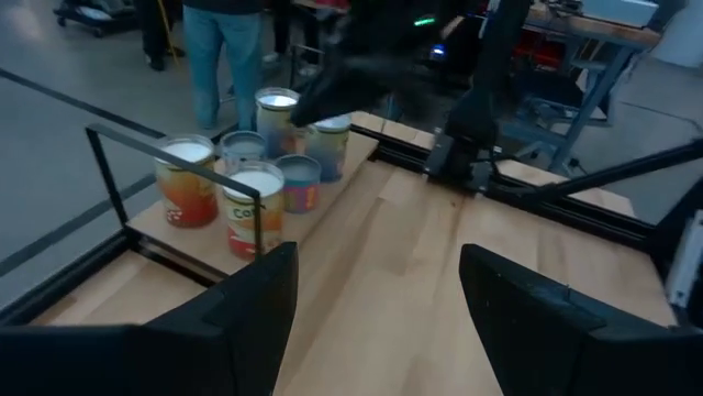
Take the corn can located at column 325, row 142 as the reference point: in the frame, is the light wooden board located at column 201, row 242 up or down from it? down
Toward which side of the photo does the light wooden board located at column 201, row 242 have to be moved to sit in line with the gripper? right
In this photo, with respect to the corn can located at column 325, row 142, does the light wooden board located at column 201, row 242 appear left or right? left
